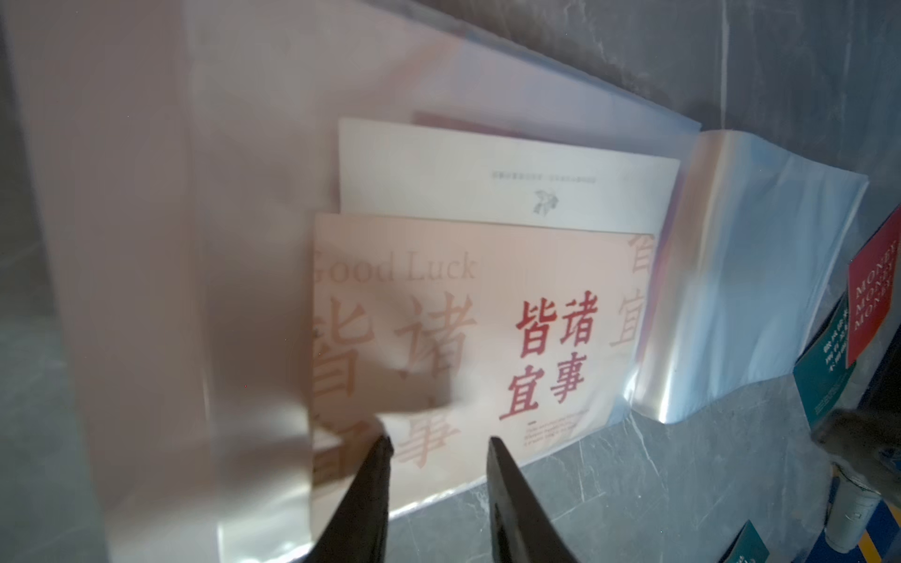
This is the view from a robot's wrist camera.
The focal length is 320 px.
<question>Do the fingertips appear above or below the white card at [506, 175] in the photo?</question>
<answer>below</answer>
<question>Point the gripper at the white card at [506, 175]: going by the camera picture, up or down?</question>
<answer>up</answer>
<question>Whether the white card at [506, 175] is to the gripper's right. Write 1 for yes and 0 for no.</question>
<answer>1</answer>
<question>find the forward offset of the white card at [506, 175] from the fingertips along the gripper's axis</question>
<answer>approximately 3.9 cm</answer>
